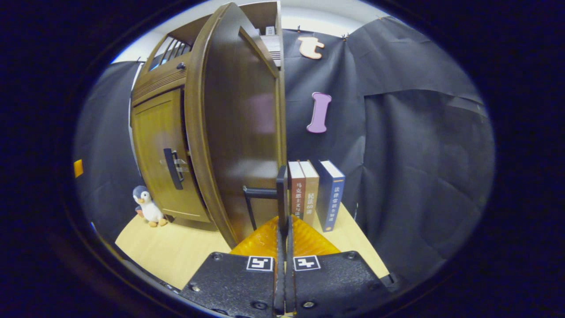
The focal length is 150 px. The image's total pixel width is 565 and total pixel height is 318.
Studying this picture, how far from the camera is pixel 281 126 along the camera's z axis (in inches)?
13.20

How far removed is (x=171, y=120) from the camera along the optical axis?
0.923 feet

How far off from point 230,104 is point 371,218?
1.097 metres

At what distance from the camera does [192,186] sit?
353mm

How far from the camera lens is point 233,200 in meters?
0.131

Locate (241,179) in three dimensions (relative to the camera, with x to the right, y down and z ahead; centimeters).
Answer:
(-4.7, 2.2, 15.1)

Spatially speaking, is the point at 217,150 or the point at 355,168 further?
the point at 355,168

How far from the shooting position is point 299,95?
80.8 centimetres

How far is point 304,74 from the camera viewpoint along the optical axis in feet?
2.488

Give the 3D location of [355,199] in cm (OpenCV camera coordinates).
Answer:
(61.2, 35.9, 104.6)

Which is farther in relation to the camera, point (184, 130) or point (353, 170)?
point (353, 170)

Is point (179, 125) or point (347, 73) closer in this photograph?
point (179, 125)

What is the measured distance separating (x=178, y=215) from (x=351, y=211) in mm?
1245

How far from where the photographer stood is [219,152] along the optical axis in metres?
0.110

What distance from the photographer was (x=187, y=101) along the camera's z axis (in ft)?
0.240

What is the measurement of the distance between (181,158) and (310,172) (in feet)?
1.296

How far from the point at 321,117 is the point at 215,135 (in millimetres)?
874

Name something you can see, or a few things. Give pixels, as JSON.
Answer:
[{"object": "small penguin toy", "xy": [148, 206]}]
